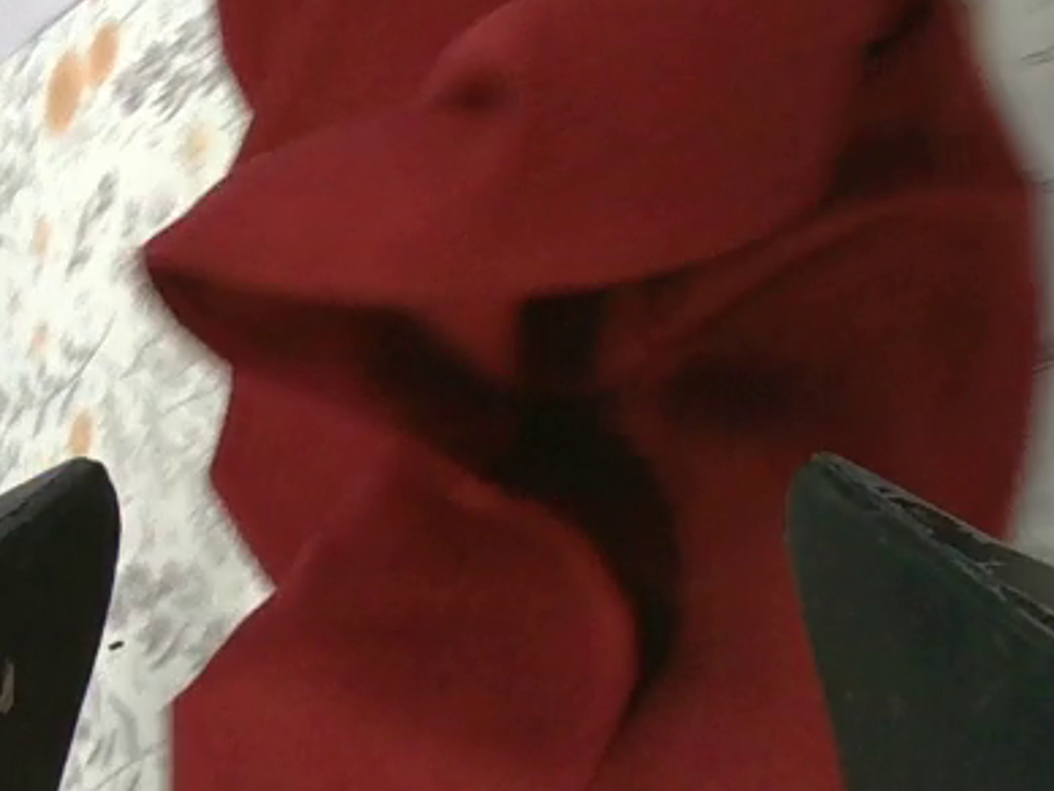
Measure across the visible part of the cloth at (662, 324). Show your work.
Real size ≈ 15.3 cm
Edges: (201, 337), (1035, 314)
Size in pixels = √((1035 - 201)² + (337 - 314)²) = 834 px
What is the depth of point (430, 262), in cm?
19.0
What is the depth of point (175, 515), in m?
0.409
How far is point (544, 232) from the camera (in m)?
0.185
